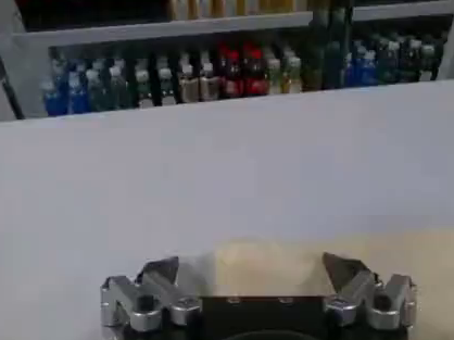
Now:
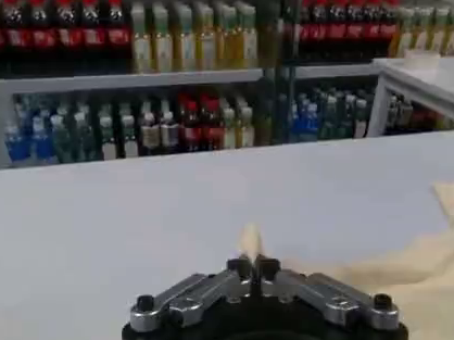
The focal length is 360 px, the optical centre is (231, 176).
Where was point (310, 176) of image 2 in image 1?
[384, 126]
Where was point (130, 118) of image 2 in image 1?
[168, 72]
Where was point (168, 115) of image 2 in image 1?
[208, 67]
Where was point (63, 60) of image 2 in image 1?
[95, 8]
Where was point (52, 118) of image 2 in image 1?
[88, 73]
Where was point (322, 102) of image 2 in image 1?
[380, 50]
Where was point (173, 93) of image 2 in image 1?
[212, 44]
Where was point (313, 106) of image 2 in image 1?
[370, 55]
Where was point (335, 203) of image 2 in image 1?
[421, 161]
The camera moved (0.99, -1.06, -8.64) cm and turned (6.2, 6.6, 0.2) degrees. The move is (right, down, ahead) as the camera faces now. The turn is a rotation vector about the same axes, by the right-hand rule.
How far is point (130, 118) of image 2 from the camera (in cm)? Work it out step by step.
Same point in image 1: (168, 72)
Lens distortion: small
Corrected for the turn = (168, 72) rotated by (-6.2, -6.6, -0.2) degrees = (126, 111)
Disparity in y = 111 − 118 = -7 px, too small to triangulate
Depth by eye ≈ 123.6 cm
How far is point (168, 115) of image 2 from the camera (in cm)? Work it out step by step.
Same point in image 1: (208, 67)
Lens distortion: small
Corrected for the turn = (208, 67) rotated by (-6.2, -6.6, -0.2) degrees = (167, 107)
Disparity in y = 107 − 115 = -8 px, too small to triangulate
Depth by eye ≈ 126.1 cm
